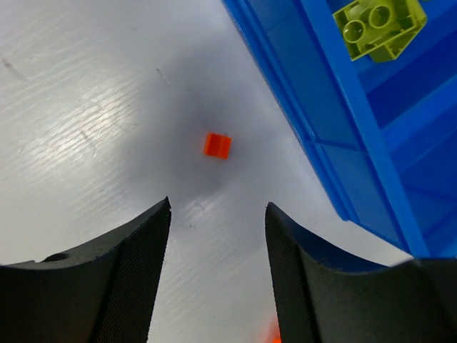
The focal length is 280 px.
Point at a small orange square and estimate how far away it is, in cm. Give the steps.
Location: (218, 144)
Endpoints: (206, 143), (229, 148)
Size in pixels = √((229 − 206)² + (148 − 143)²) = 24 px
Physical size ≈ 1.8 cm
Distance = focal length × physical size / size in pixels = 280 × 1.8 / 24 = 21.0 cm
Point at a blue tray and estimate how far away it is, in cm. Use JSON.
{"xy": [373, 124], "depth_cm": 13.6}
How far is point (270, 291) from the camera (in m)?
0.246
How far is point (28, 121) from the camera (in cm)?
17.1
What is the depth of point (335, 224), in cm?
24.9
